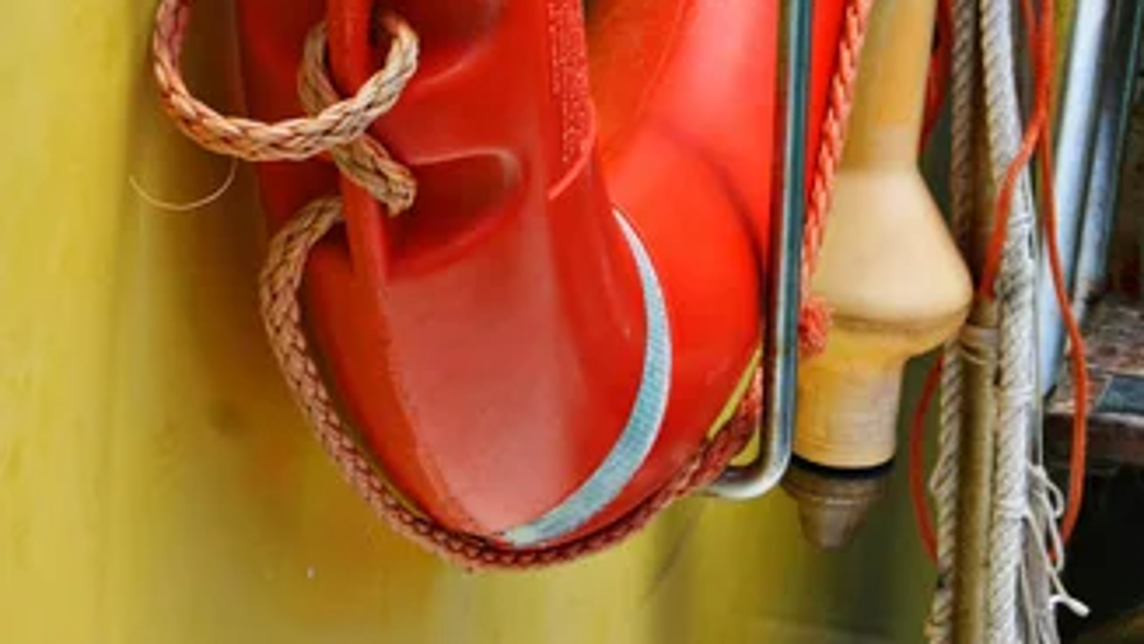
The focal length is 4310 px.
[INFO] the metal pole at (792, 40) distance to camera: 1.87 metres
[INFO] the surface at (365, 190) distance to camera: 1.68 metres
[INFO] the rope knot at (365, 145) distance to camera: 1.67 metres
[INFO] the surface at (141, 148) distance to camera: 1.67 metres
[INFO] the surface at (1030, 295) distance to camera: 2.37 metres
